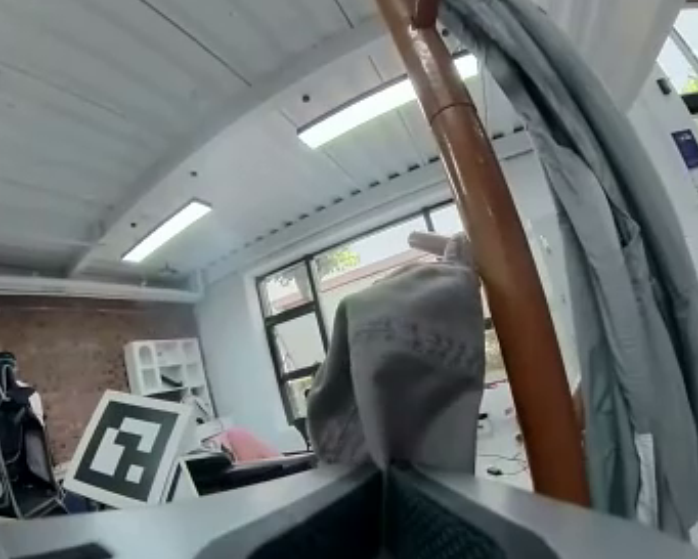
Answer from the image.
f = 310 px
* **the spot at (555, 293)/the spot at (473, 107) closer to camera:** The spot at (473, 107).
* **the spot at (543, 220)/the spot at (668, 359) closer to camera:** The spot at (668, 359).
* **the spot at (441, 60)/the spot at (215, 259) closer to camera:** The spot at (441, 60).
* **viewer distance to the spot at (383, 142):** 2.8 m.
